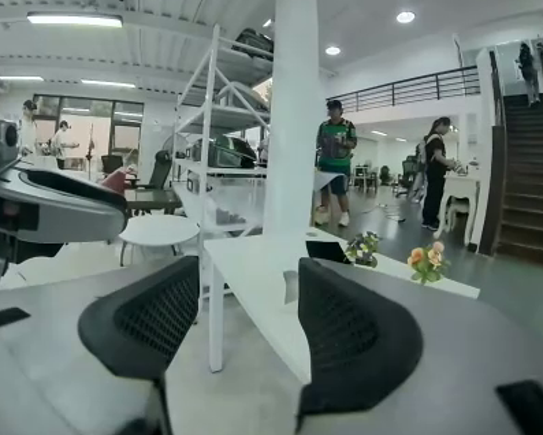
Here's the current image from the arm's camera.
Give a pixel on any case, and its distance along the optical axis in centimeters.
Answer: (287, 286), 60 centimetres
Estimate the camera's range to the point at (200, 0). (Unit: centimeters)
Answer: 138 centimetres
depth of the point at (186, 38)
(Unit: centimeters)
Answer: 221 centimetres
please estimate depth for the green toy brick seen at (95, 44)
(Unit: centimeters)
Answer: no green toy brick in view
